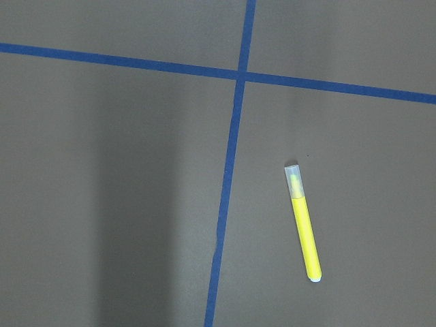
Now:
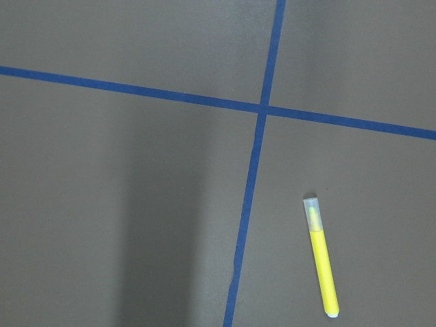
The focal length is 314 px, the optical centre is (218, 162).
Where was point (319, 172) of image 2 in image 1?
[299, 139]
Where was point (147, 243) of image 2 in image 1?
[127, 218]
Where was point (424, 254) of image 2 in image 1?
[403, 216]
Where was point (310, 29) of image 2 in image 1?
out of view
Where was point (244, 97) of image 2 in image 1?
[220, 63]
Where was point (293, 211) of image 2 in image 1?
[274, 179]
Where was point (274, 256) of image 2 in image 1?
[257, 225]
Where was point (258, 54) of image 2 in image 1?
[234, 17]
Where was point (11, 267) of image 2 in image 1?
out of view
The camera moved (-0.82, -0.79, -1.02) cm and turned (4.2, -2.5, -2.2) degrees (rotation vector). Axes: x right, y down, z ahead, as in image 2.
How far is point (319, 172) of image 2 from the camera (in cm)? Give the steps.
Same point in image 1: (299, 139)
Lens distortion: small
With the camera's turn undone = (299, 139) rotated by (-4.2, 2.5, 2.2) degrees = (314, 165)
Disparity in y = 165 - 172 = -7 px, too small to triangulate
Depth by eye ≈ 35.9 cm
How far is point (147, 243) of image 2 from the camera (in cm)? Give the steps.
Same point in image 1: (127, 218)
Lens distortion: small
With the camera's turn undone = (127, 218) rotated by (-4.2, 2.5, 2.2) degrees = (138, 238)
Disparity in x = 138 - 147 = -9 px, too small to triangulate
Depth by eye ≈ 37.0 cm
